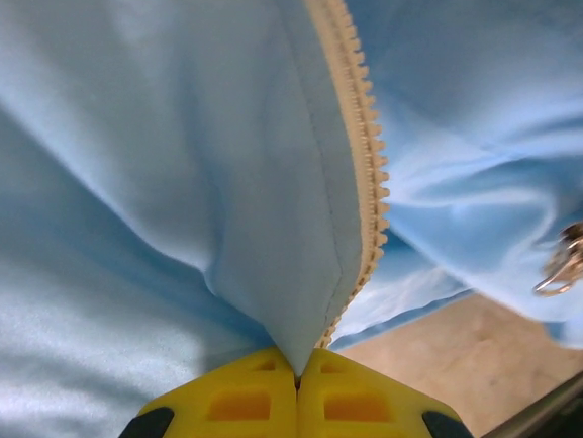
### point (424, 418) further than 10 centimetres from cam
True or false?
False.

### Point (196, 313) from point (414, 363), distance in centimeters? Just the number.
15.9

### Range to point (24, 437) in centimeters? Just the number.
14.0

